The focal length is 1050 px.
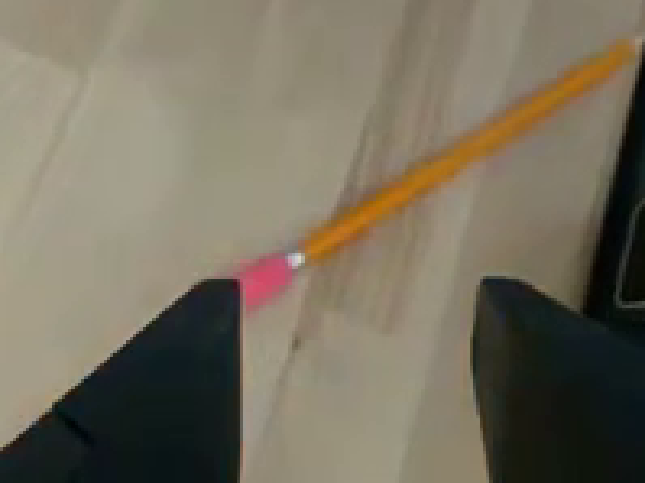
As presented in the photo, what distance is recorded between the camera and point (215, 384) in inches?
3.38

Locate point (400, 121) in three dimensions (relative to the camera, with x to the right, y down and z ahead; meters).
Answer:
(0.027, -0.043, 0.375)

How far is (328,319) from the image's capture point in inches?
13.85

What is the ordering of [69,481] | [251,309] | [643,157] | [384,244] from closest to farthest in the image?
1. [69,481]
2. [251,309]
3. [384,244]
4. [643,157]

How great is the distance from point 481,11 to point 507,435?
322 millimetres

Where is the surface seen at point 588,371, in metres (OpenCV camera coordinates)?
(0.021, 0.010, 0.085)

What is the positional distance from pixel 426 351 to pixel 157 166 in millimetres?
109

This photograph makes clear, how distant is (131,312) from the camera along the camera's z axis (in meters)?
0.332

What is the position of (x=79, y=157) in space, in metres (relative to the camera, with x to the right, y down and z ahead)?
(-0.080, -0.028, 0.336)

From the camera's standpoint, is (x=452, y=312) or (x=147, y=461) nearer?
(x=147, y=461)

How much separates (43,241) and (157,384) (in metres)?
0.259

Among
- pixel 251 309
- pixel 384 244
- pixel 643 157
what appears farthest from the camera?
pixel 643 157

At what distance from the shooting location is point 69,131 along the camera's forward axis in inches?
13.25

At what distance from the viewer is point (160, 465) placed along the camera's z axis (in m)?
0.068

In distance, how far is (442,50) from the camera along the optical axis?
386mm

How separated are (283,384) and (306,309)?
0.026 meters

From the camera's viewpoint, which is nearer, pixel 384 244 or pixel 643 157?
pixel 384 244

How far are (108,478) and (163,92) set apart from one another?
293mm

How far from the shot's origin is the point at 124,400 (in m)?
0.077

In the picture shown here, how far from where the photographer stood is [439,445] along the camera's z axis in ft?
1.166

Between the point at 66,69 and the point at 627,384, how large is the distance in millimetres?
287

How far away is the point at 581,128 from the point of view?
0.398 meters
